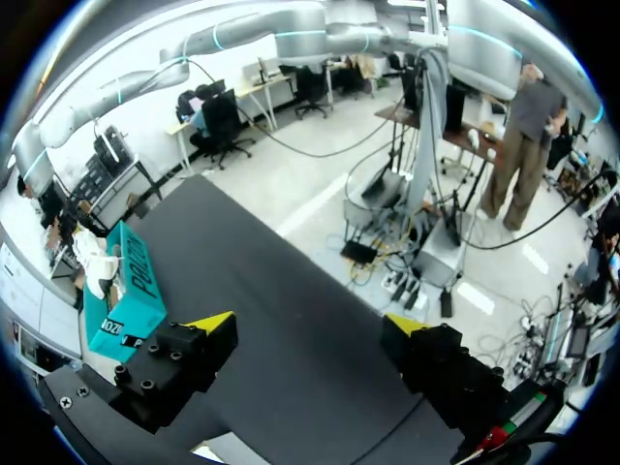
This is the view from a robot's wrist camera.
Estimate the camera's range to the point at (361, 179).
5.9 ft

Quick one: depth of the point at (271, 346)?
1.2 ft

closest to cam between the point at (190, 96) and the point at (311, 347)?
the point at (311, 347)

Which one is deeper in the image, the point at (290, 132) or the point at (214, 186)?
the point at (290, 132)

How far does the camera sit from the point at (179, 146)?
8.0 ft

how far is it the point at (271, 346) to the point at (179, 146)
10.6 ft

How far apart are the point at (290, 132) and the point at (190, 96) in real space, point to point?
5.3 ft

